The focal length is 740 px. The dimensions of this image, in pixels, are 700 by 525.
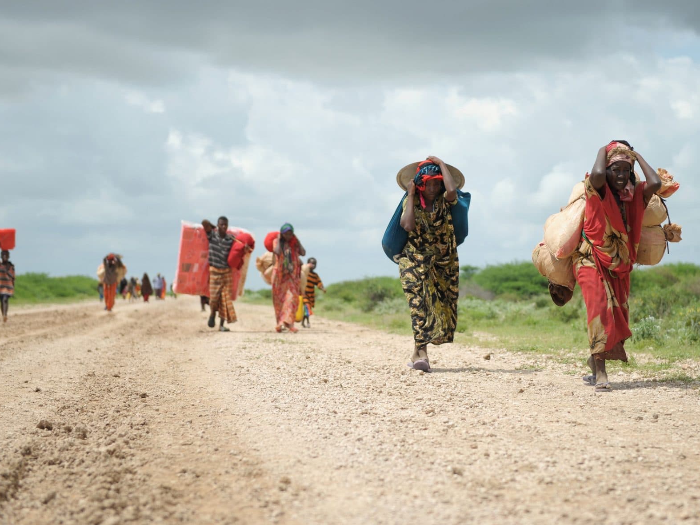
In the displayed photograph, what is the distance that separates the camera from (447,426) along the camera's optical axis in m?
5.35

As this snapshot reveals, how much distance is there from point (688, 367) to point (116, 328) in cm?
1330

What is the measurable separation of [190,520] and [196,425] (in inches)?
82.7

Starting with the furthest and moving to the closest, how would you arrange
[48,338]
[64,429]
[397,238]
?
[48,338], [397,238], [64,429]

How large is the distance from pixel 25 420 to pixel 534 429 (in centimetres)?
407

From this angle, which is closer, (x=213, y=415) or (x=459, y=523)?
(x=459, y=523)

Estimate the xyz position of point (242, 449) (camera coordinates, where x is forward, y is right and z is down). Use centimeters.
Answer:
(484, -70, 122)

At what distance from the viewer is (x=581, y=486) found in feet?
12.8

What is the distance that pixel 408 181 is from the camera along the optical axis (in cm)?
909

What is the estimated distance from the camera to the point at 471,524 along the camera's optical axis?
11.2ft

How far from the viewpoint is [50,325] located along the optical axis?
62.7 ft

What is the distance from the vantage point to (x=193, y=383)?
7.92 meters

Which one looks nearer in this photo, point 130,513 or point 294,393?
point 130,513

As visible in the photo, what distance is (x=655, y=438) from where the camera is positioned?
16.2ft

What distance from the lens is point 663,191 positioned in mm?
7386

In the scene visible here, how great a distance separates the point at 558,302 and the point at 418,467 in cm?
438

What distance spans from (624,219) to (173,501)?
5.27 meters

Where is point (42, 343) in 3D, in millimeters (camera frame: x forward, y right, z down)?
(13282, -5477, 1447)

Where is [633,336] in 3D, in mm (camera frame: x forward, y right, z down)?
(11724, 4490, 1171)

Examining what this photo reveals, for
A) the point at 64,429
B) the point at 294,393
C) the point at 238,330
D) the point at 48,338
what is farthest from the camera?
the point at 238,330

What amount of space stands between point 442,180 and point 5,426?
5149mm

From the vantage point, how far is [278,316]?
16.3 meters

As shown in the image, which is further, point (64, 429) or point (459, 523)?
point (64, 429)
